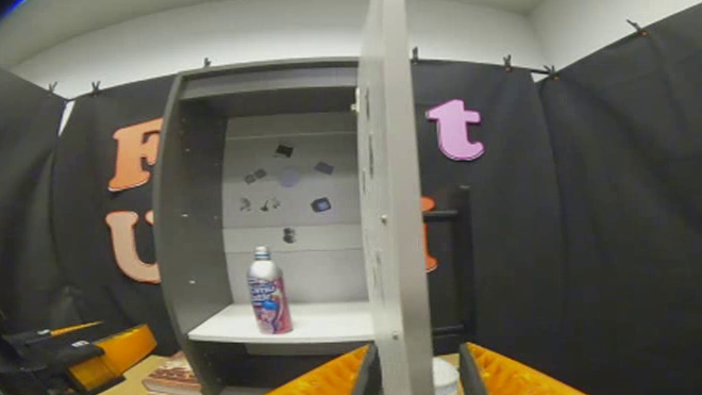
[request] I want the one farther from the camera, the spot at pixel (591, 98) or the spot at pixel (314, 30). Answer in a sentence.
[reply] It's the spot at pixel (314, 30).
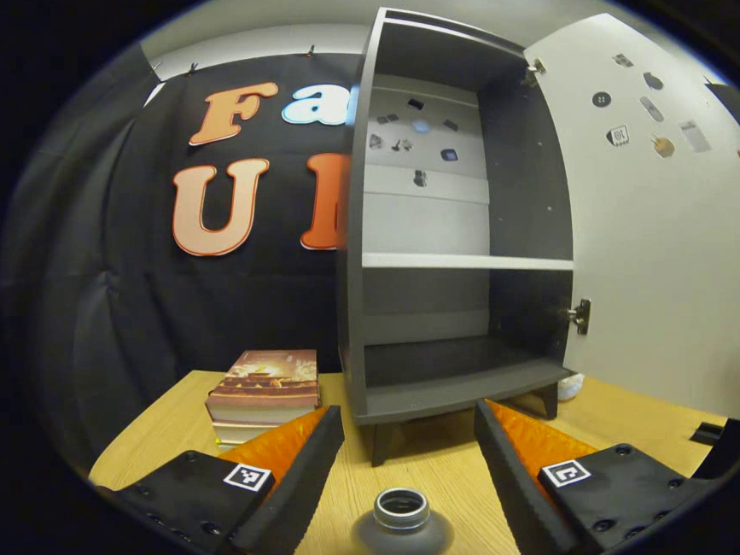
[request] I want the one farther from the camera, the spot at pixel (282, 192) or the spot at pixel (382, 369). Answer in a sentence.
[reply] It's the spot at pixel (282, 192).
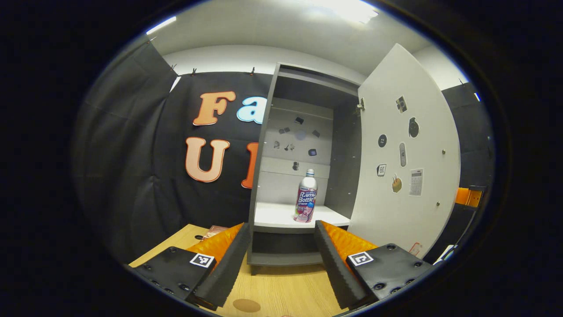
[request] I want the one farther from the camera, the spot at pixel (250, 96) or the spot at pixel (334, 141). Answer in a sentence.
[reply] It's the spot at pixel (250, 96).
